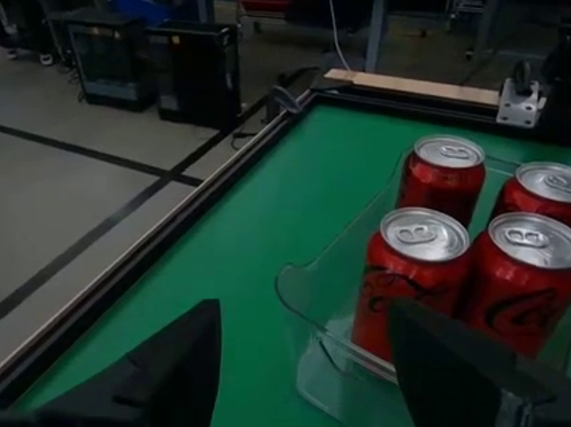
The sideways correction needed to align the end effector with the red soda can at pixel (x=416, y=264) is 8.3 cm to the right.
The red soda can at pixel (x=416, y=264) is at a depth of 26.0 cm.
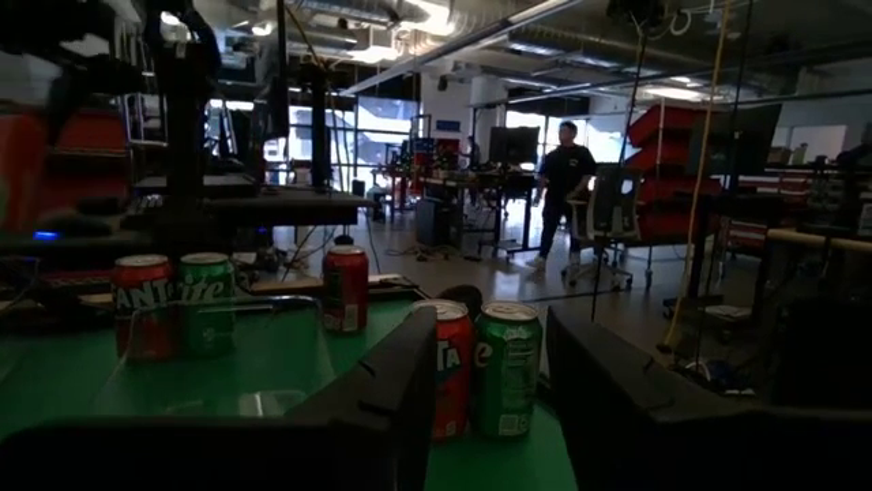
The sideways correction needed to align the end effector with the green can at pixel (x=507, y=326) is 5.1 cm to the right.
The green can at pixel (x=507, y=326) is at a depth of 39.9 cm.
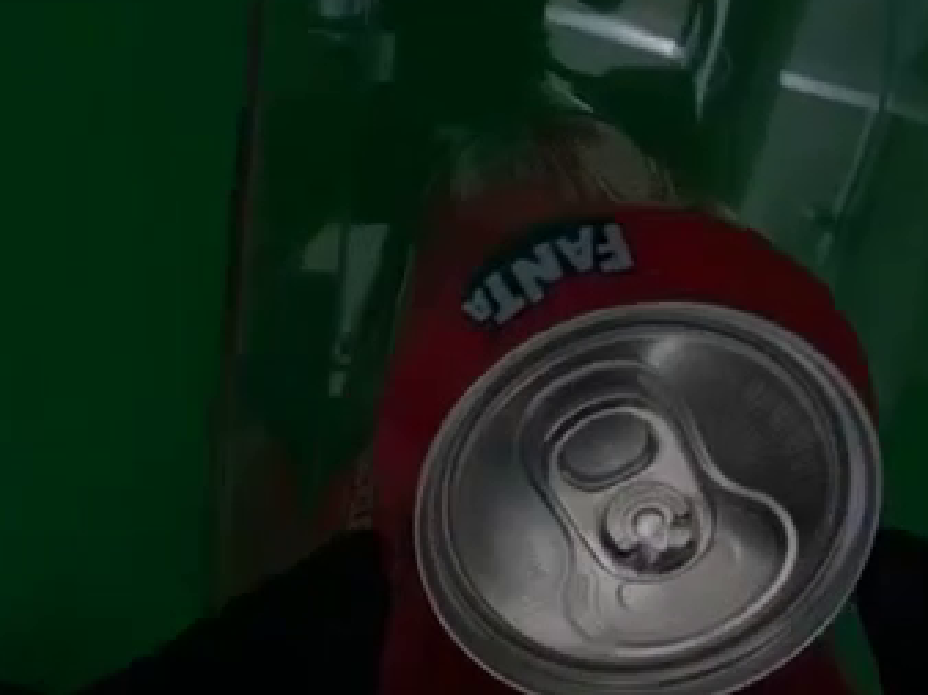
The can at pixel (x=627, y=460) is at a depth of 9.6 cm.
